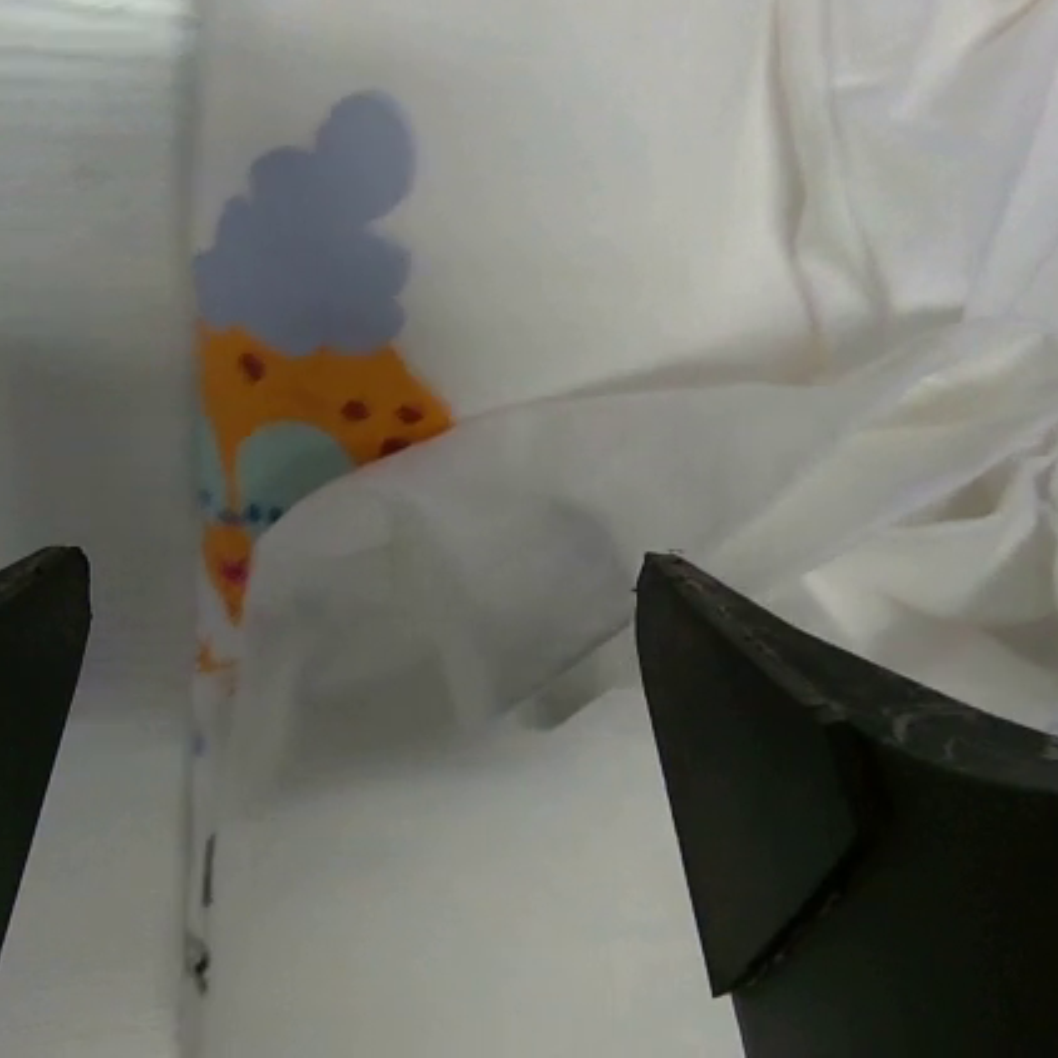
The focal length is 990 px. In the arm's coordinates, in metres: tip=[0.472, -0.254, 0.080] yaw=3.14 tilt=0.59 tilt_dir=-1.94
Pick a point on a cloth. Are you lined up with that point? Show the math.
Cloth: pixel (748, 216)
Where the gripper would land: (303, 456)
Offset right in the picture ≈ 0.094 m
Offset up in the picture ≈ 0.046 m
Picture right, in the arm's axes = (cos(yaw), sin(yaw)) = (cos(3.14), sin(3.14)) = (-1.000, 0.002)
Picture up, in the arm's axes = (-sin(yaw), cos(yaw)) = (-0.002, -1.000)
Move = offset right × picture right + offset up × picture up = 0.094 × (-1.000, 0.002) + 0.046 × (-0.002, -1.000) = (-0.094, -0.046) m
New position = tip + move = (0.472, -0.254) + (-0.094, -0.046) = (0.378, -0.300) m
Length of the move = √((-0.094)² + (-0.046)²) = 0.105 m
Lined up (within 0.02 m)? 0.105 ≥ 0.02, so no
